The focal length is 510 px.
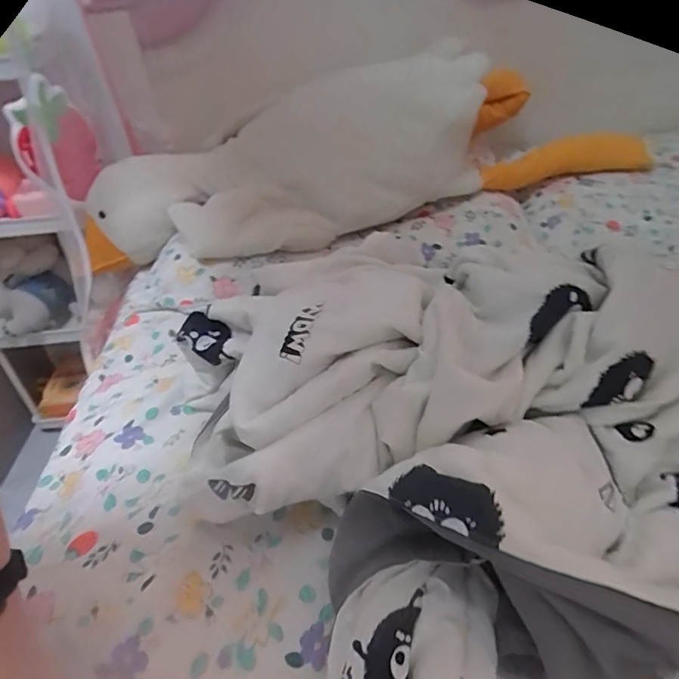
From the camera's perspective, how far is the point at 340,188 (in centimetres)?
86.8

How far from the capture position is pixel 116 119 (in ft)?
3.292

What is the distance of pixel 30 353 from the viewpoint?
1438mm

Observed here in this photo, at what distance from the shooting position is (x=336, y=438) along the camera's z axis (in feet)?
1.525

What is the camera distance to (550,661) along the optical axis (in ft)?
1.216

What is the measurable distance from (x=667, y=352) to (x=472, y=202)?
0.500 metres

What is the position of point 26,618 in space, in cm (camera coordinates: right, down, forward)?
(-28.9, 25.7, 47.5)

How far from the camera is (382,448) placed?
45.5 centimetres

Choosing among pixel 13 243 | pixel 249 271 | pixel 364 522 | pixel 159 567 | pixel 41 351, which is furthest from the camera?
pixel 41 351

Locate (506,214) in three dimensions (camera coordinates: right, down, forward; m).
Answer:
(0.282, -0.212, 0.869)

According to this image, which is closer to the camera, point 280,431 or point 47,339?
point 280,431

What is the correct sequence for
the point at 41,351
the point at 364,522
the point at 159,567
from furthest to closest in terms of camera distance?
the point at 41,351 → the point at 159,567 → the point at 364,522

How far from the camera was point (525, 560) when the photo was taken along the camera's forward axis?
1.117ft

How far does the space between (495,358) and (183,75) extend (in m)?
0.831

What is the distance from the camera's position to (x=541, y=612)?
1.165 ft

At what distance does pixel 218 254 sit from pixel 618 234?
0.656m

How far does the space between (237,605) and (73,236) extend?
67.2 cm

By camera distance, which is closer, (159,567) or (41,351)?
(159,567)

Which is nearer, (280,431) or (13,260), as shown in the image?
(280,431)

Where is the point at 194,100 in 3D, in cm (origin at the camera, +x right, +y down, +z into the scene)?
(-27.2, -44.9, 96.8)

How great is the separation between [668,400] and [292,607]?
15.32 inches

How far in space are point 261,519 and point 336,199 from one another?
537 mm

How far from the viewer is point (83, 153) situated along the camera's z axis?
967mm
